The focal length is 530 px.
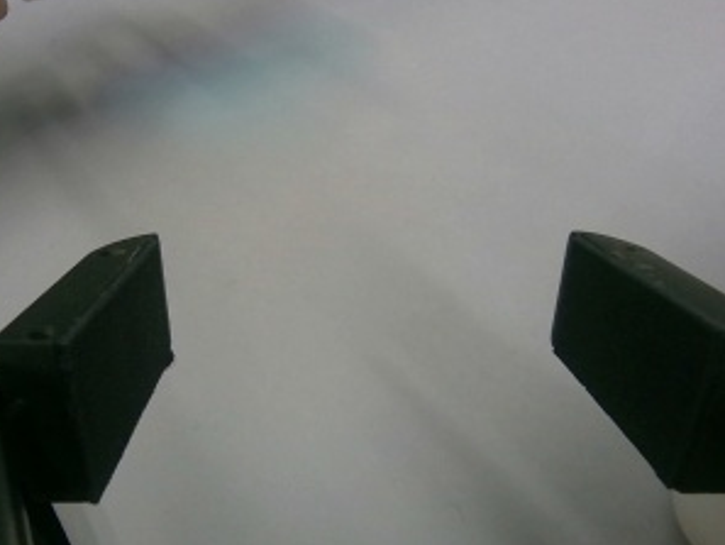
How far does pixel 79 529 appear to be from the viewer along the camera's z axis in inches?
6.93

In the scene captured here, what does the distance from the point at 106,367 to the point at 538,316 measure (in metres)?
0.14

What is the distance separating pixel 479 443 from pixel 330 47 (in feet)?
0.73

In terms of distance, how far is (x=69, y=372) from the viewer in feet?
0.21

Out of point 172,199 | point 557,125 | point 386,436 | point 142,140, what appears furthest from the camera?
point 142,140

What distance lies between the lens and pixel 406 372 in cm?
18.2

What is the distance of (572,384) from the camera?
0.554 feet

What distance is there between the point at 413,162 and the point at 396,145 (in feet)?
0.04

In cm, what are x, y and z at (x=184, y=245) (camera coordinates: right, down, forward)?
(-8.1, -1.2, 23.7)

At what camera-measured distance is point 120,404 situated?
0.08 meters

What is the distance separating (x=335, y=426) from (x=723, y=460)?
0.388ft

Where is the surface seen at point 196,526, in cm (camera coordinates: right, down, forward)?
(-5.4, 8.3, 16.9)

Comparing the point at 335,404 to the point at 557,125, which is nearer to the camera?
the point at 335,404

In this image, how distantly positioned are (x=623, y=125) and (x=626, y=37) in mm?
55

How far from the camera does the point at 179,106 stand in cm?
29.5

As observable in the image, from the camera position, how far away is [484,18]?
0.28 m

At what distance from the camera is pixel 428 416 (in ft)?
0.57

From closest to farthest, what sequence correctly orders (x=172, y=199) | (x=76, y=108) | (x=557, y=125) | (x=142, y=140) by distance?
(x=557, y=125)
(x=172, y=199)
(x=142, y=140)
(x=76, y=108)

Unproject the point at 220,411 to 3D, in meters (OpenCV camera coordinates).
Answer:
(-0.051, 0.051, 0.189)

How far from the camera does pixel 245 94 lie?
287 mm

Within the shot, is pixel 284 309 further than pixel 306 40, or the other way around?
pixel 306 40

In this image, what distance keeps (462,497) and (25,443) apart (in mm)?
125

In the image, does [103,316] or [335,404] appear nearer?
[103,316]
